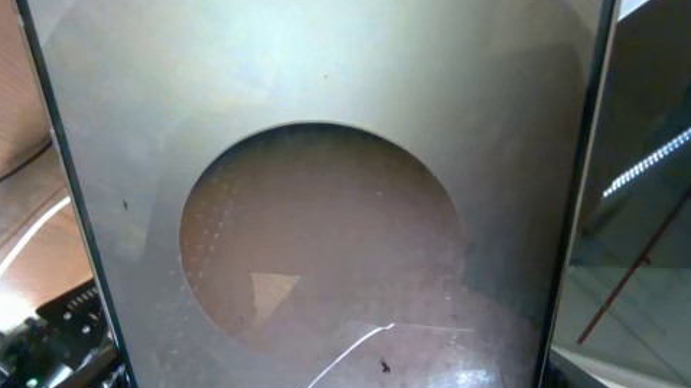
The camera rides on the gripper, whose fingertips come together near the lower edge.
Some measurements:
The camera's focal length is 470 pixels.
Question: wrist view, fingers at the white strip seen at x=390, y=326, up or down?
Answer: up

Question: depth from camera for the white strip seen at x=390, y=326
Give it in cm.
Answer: 9.0

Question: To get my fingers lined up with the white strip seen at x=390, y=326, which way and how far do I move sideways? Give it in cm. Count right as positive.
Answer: 1.0

